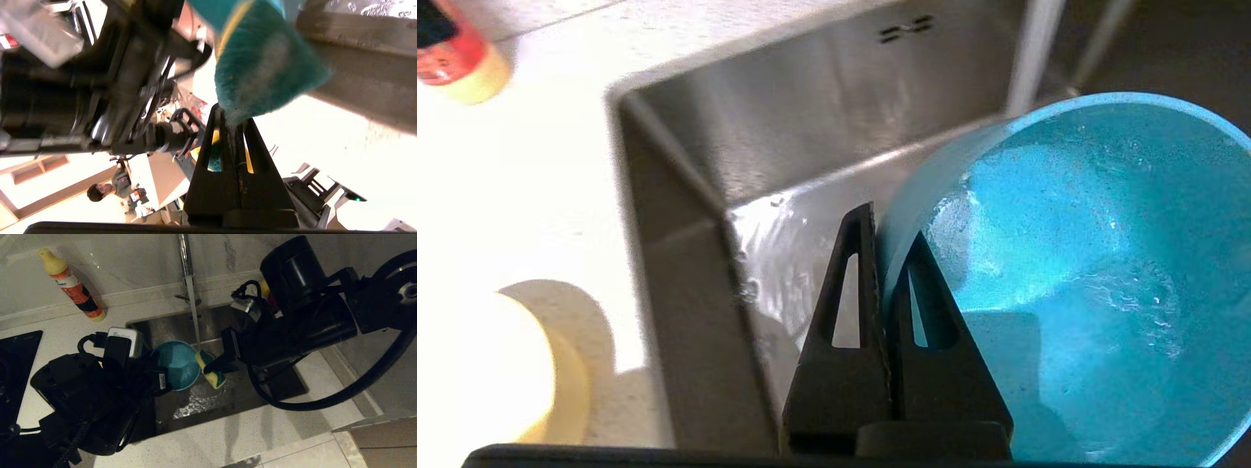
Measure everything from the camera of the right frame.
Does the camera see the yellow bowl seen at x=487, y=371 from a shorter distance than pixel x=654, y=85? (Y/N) Y
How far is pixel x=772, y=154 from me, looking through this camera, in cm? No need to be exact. 46 cm
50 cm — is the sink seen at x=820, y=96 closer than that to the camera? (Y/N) Y
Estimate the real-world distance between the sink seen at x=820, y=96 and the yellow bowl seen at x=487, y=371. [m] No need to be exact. 0.33 m
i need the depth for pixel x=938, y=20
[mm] 374 mm
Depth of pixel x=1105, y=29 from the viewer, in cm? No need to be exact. 46 cm
